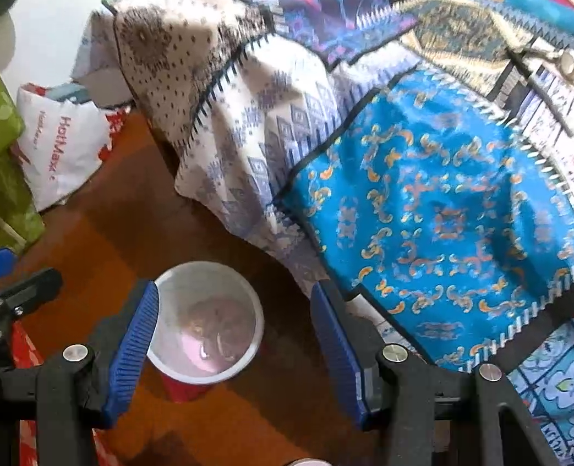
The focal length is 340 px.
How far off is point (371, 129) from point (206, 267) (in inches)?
12.61

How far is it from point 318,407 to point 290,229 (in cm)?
41.6

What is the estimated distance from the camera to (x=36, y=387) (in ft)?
0.19

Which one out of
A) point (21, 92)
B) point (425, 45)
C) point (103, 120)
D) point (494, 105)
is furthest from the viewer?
point (103, 120)

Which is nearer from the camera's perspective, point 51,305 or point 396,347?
point 396,347

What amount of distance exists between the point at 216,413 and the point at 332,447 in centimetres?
22.9

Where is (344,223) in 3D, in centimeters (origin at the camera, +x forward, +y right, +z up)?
(28.5, 4.8, 0.7)

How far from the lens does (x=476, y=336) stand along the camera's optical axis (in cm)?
25.7

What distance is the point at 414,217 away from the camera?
0.26 m

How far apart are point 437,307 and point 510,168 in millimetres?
130

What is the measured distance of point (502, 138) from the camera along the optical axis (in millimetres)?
249

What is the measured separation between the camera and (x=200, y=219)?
72.5 centimetres

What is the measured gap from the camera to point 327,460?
20.82 inches

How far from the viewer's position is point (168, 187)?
758mm

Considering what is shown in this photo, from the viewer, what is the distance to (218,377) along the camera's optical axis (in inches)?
16.70

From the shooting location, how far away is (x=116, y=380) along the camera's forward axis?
2.75 inches

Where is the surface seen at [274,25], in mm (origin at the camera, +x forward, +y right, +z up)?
(273, -5, 191)

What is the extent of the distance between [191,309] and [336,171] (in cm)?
42.9

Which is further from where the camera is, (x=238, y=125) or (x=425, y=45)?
(x=425, y=45)

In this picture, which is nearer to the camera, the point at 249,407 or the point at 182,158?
the point at 182,158

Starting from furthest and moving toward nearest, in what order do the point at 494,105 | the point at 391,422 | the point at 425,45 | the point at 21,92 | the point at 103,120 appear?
the point at 103,120
the point at 21,92
the point at 425,45
the point at 494,105
the point at 391,422

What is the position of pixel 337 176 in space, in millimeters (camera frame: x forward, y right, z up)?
(285, 44, 47)

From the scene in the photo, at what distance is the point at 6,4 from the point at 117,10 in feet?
1.71
